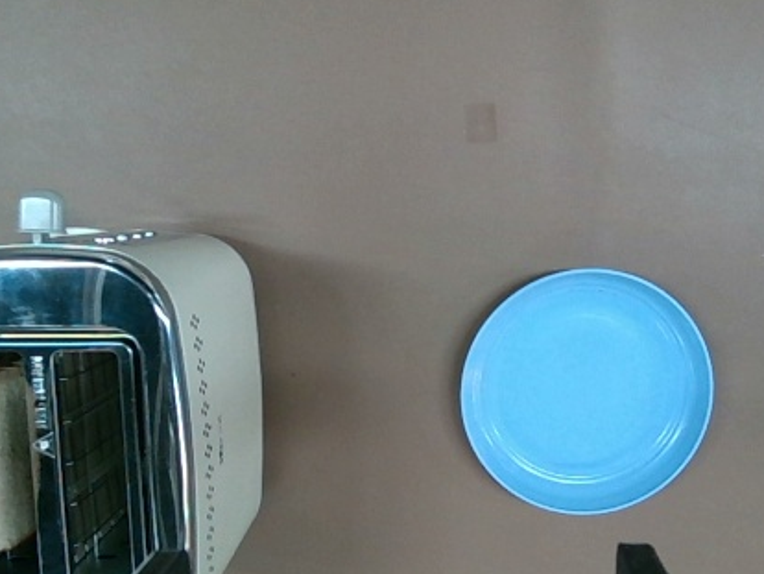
Sliding the camera sideways to centre the blue plate near (589,382), which way should it move, right or left?
right
Turning the image 90 degrees clockwise, in which half would the blue plate near (589,382) land, top or bottom?
bottom
